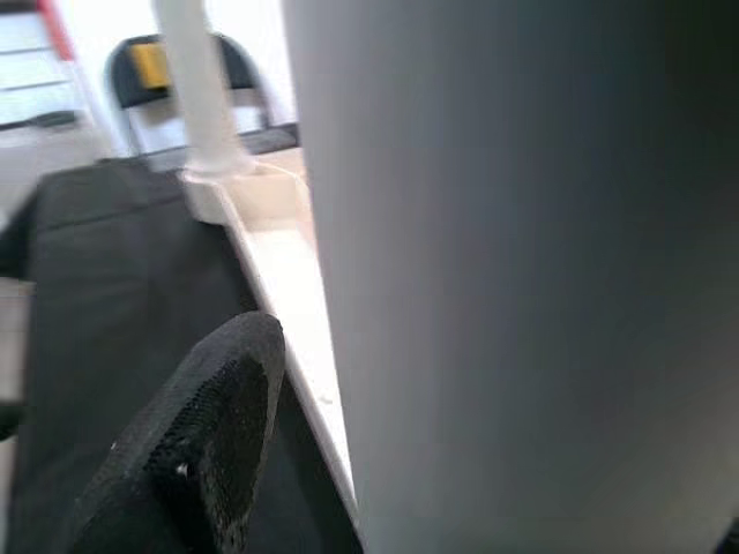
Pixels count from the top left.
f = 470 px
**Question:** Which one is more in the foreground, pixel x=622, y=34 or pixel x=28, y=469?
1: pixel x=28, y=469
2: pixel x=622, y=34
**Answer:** 2

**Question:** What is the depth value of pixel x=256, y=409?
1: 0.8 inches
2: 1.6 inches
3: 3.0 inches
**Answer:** 3

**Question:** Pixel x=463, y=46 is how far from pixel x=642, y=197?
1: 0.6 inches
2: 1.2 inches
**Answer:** 1

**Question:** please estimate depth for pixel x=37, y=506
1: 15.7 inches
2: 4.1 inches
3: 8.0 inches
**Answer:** 3

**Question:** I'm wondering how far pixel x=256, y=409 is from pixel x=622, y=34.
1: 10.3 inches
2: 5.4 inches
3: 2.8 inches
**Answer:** 3

